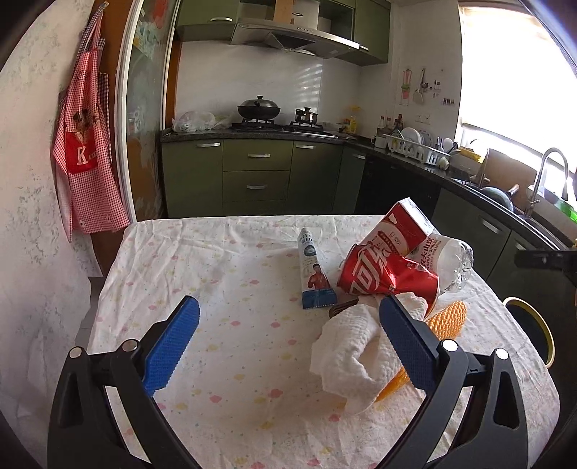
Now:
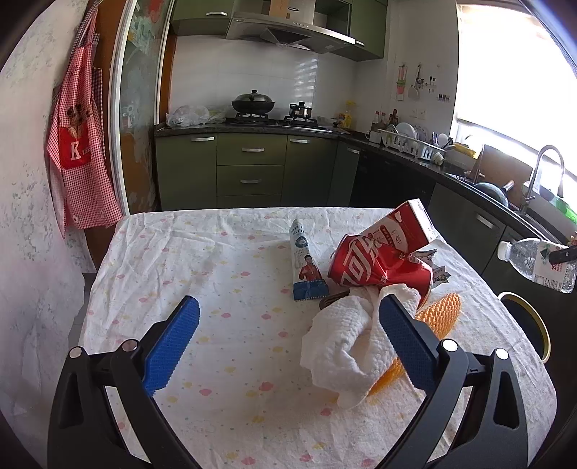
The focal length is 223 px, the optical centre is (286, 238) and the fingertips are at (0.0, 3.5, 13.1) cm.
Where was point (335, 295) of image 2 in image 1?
[343, 303]
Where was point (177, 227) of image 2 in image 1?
[186, 235]
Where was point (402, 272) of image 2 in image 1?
[410, 281]
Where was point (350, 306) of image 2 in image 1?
[359, 315]
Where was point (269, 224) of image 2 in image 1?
[277, 232]
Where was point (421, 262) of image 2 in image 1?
[428, 270]
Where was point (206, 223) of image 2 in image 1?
[214, 231]
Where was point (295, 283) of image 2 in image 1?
[304, 292]
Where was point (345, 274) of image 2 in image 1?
[354, 283]
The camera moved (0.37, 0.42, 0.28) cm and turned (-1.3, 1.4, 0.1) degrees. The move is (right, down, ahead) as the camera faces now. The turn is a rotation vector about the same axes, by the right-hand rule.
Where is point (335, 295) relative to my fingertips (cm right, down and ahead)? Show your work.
Same point in image 1: (343, 303)
Lens distortion: small
Corrected for the turn = (343, 303) rotated by (1.3, -1.4, -0.1) degrees = (337, 297)
Shift in x = 337 − 335 = 2 px, too small to triangulate
Depth ≈ 21.2 cm
Right of the camera ≈ 4.8 cm
Down from the camera ≈ 5.7 cm
From the fingertips = (right, down, depth) − fingertips = (4.8, 5.7, 21.2) − (0.0, 3.5, 13.1) = (4.8, 2.2, 8.1) cm
Between the fingers? no
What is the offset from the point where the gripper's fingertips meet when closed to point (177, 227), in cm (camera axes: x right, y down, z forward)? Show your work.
Same point in image 1: (186, 235)
Lens distortion: small
Corrected for the turn = (186, 235) rotated by (1.3, -1.4, -0.1) degrees = (179, 230)
Shift in y = 230 − 227 = 3 px, too small to triangulate
Depth ≈ 30.4 cm
Right of the camera ≈ -16.2 cm
Down from the camera ≈ -1.6 cm
From the fingertips = (right, down, depth) − fingertips = (-16.2, -1.6, 30.4) − (0.0, 3.5, 13.1) = (-16.2, -5.1, 17.3) cm
Between the fingers? no
